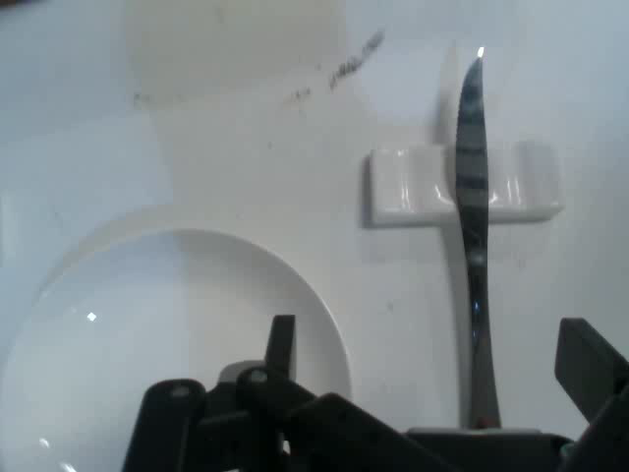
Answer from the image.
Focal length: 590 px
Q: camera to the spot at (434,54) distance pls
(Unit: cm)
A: 35.5
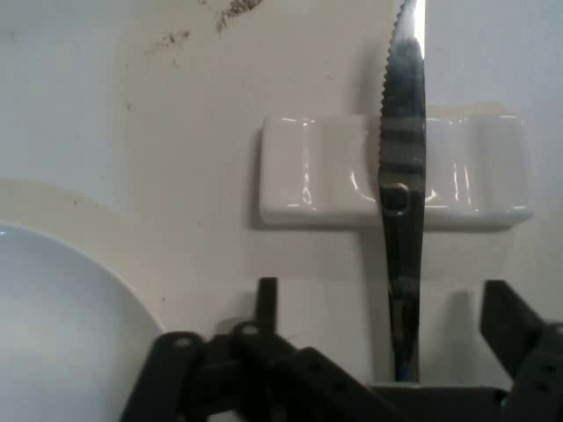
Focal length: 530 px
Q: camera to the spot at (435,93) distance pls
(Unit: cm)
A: 22.5
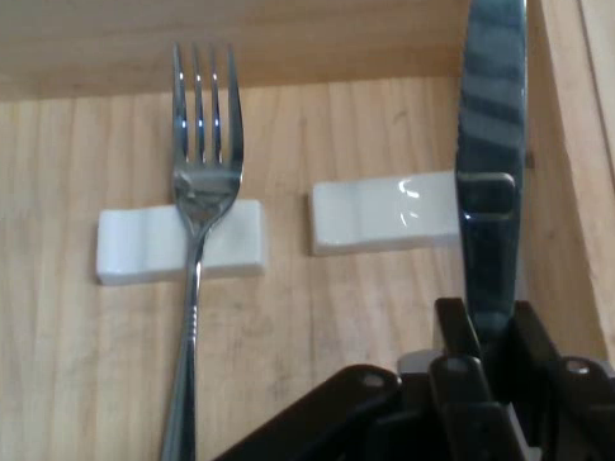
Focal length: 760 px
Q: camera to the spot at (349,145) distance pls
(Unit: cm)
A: 37.4
